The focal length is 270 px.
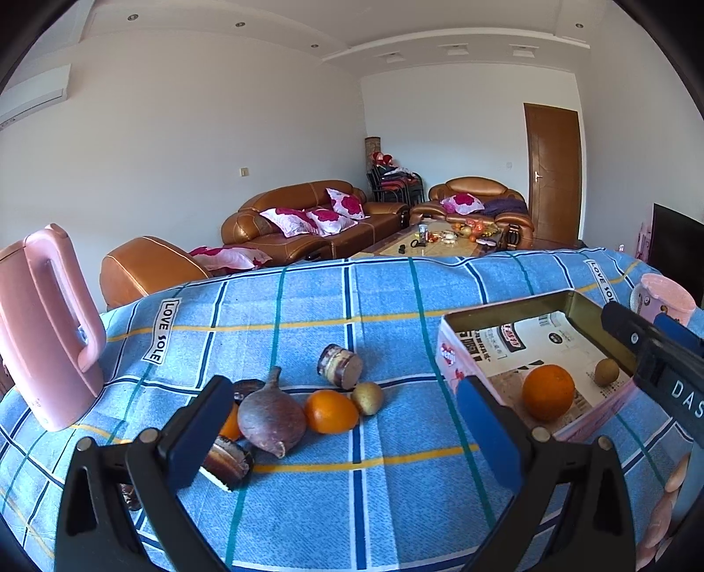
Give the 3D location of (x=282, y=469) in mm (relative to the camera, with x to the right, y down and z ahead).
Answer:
(-42, 116, 156)

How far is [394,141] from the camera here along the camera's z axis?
146.27 inches

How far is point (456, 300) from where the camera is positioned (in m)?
0.284

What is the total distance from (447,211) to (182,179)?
2.855 metres

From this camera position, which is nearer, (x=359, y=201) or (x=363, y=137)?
(x=359, y=201)

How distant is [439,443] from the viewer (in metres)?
0.163

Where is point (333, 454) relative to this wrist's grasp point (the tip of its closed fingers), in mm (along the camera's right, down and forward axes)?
(-7, 73, 37)

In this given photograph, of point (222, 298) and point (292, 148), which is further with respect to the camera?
point (292, 148)

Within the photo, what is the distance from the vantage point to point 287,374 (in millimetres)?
245

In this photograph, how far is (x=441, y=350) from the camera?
0.743 ft

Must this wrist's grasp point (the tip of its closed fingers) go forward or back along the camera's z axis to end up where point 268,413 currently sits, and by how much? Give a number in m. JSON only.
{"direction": "forward", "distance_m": 0.027}

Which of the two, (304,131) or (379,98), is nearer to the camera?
(304,131)

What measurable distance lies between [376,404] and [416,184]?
13.121 ft

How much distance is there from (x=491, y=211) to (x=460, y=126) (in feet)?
5.103

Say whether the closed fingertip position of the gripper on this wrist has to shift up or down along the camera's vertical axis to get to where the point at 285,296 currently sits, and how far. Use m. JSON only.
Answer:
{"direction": "up", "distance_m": 0.040}

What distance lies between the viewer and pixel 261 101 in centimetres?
221.0

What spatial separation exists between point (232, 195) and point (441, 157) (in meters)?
3.035

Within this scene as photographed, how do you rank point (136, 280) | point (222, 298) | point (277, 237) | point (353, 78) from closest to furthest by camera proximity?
point (222, 298), point (136, 280), point (277, 237), point (353, 78)

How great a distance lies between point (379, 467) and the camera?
0.151 meters

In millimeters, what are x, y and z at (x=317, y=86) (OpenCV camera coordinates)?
(-355, -2902, 2772)

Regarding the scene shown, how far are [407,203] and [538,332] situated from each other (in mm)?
3584

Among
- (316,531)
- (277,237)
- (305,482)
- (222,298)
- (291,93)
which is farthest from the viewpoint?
(291,93)

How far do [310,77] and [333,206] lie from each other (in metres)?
1.963

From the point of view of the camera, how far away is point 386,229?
2803 mm

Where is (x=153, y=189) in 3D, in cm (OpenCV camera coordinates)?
(-151.9, -88.5, 161.4)

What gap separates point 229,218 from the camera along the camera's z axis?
2242 mm

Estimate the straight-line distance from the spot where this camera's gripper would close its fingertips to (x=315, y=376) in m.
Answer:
0.119
